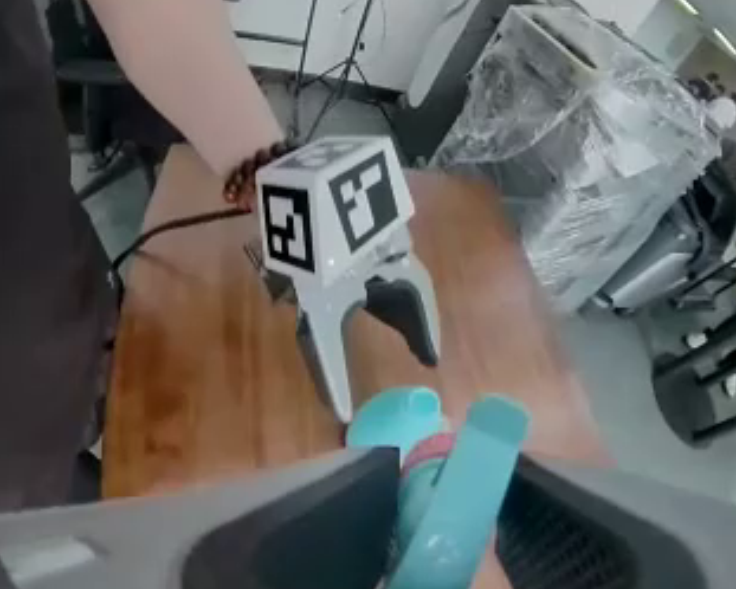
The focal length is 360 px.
<question>Check the photo: how much farther is point (571,166) than point (332,346)?</question>
<answer>by 0.436 meters</answer>
<question>is point (311,124) behind point (609,140) depth-wise</question>
<answer>yes</answer>
<question>Looking at this photo, what's the depth of point (443,575)?</question>
<answer>Looks like 0.065 meters.</answer>
